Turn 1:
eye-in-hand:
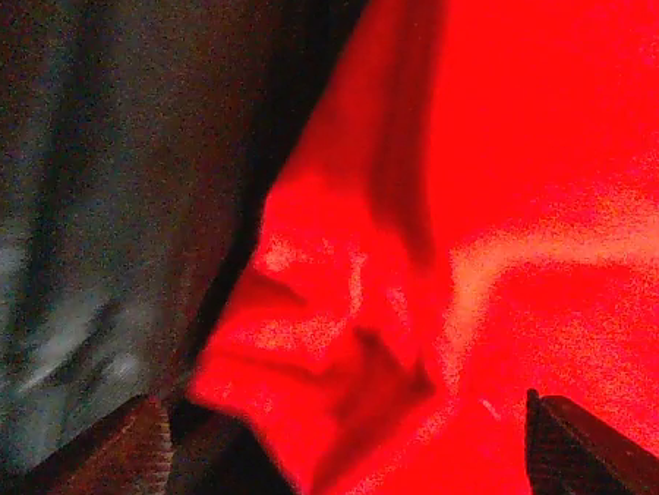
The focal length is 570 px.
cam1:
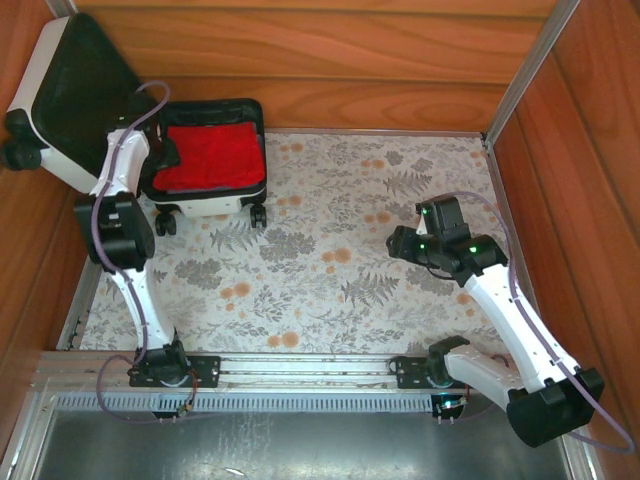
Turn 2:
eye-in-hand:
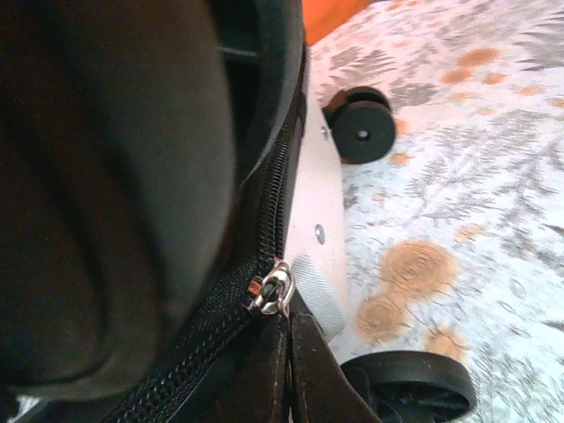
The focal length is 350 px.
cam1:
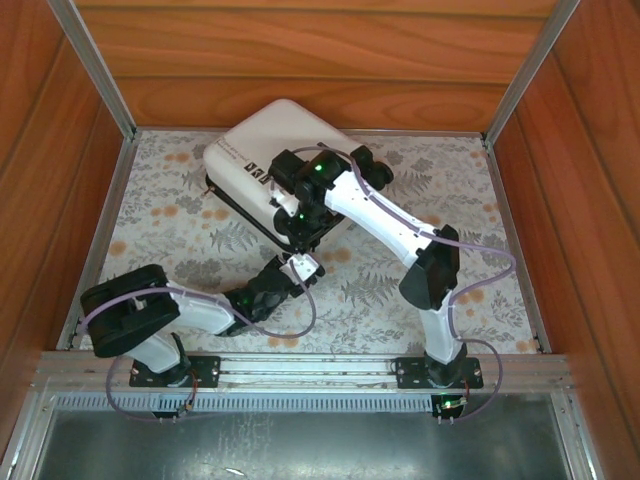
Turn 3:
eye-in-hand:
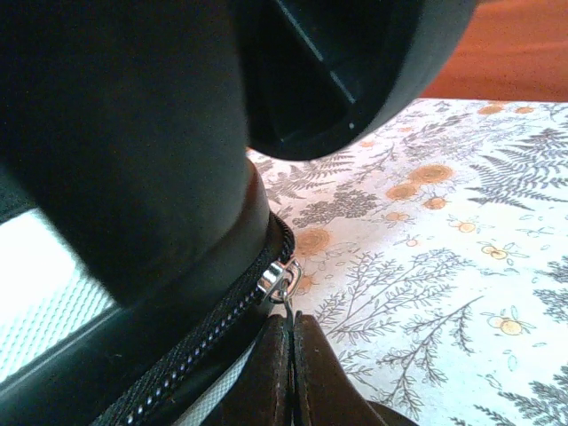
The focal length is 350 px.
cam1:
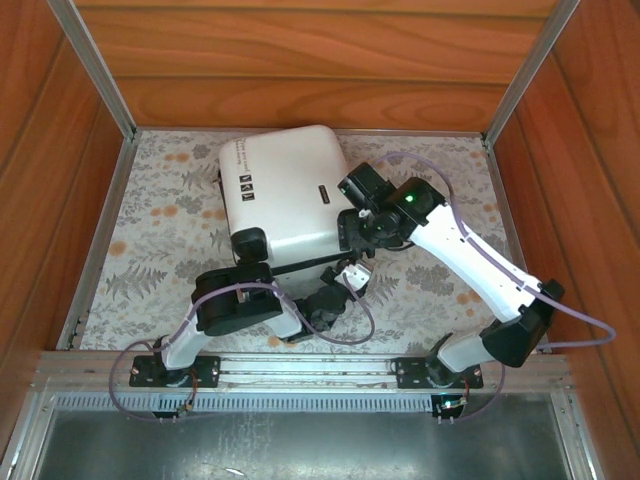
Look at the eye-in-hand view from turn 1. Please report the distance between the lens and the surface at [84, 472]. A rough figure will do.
~70 mm

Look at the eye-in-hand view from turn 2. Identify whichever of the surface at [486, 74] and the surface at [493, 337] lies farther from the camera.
the surface at [486, 74]

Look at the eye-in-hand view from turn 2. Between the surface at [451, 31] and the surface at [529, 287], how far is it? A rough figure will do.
~396 mm

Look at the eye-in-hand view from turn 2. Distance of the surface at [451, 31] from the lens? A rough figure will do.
~454 mm

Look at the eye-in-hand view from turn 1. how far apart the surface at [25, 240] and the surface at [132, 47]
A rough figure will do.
~44 mm

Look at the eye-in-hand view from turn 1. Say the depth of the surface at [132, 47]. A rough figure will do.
~114 mm

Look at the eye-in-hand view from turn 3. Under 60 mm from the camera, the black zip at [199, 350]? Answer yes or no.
no

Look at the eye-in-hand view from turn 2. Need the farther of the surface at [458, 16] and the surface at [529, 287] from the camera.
the surface at [458, 16]

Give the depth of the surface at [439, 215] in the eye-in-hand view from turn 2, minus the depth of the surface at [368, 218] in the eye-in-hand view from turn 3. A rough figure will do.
-62 mm

